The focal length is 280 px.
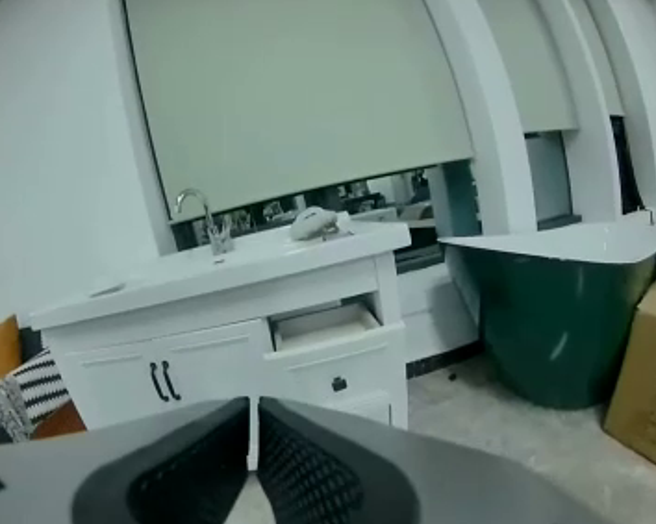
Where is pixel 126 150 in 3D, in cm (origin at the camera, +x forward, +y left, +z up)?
(94.1, 83.1, 49.1)

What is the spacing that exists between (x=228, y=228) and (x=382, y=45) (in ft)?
4.074

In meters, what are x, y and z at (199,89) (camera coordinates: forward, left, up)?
(1.118, 0.575, 0.842)

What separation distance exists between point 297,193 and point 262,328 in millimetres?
805

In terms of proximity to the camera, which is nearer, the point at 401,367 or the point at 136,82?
the point at 401,367

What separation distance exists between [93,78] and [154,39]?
0.394 meters

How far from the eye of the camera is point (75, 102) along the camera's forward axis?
33.24 inches

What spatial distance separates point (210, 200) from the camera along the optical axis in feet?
3.979

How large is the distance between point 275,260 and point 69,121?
1254 millimetres

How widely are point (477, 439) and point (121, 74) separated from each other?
2.103 metres

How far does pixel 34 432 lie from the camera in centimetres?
55.5

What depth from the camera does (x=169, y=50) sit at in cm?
104.8

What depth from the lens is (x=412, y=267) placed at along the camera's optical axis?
1.335 m

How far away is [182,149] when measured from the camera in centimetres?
114.5

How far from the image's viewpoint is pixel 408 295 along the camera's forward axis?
127.4cm

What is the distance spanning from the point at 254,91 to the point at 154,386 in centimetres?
129.7

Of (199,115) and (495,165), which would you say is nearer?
(199,115)

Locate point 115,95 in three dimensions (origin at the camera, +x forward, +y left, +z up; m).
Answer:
(0.893, 0.892, 0.764)

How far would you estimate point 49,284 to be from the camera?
924 mm

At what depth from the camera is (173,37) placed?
104.0 centimetres

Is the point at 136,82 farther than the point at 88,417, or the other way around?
the point at 136,82
